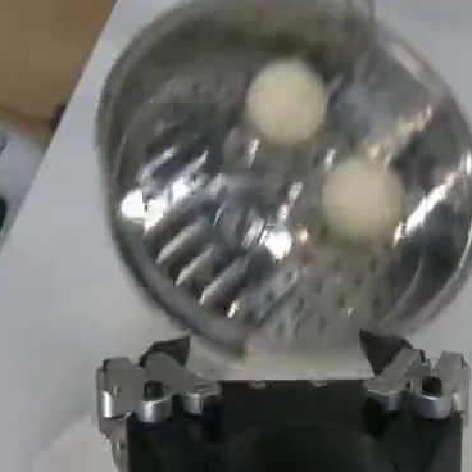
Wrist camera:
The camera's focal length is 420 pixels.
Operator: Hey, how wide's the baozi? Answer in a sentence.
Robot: For the baozi, the width is 7.0 centimetres.
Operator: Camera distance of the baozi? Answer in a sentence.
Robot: In camera coordinates, the baozi has a depth of 35.3 centimetres.
